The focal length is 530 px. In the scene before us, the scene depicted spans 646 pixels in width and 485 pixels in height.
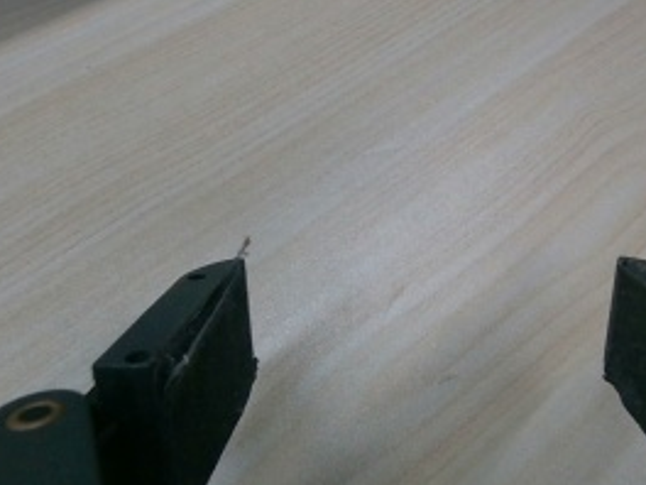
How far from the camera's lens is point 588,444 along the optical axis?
0.107 meters

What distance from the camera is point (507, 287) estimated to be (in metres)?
0.125

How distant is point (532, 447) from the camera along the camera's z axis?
108mm

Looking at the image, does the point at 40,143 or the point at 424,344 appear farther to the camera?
the point at 40,143

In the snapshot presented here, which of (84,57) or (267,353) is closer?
(267,353)

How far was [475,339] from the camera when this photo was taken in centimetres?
11.9

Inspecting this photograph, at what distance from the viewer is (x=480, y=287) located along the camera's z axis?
0.410ft

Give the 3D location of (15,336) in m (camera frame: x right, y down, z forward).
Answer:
(-0.068, 0.021, 0.126)

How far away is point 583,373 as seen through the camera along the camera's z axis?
0.114m

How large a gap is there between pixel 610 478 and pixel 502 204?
0.069m

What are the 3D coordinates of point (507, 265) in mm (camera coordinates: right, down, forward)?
(46, 6, 127)

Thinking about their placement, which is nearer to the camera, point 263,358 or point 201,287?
point 201,287

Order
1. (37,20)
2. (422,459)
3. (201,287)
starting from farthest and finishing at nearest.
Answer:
(37,20), (422,459), (201,287)

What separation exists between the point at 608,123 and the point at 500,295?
0.066m

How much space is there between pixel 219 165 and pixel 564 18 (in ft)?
0.393

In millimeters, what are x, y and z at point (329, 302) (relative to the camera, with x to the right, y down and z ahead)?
(2, 14, 126)

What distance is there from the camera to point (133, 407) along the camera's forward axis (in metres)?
0.066

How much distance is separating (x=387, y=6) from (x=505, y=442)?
135 mm

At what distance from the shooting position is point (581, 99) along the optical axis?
5.91 inches

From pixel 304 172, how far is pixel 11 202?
2.88 inches

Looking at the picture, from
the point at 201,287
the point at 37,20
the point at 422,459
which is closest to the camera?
the point at 201,287

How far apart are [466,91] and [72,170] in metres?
0.110

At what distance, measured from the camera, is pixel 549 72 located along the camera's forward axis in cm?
15.6
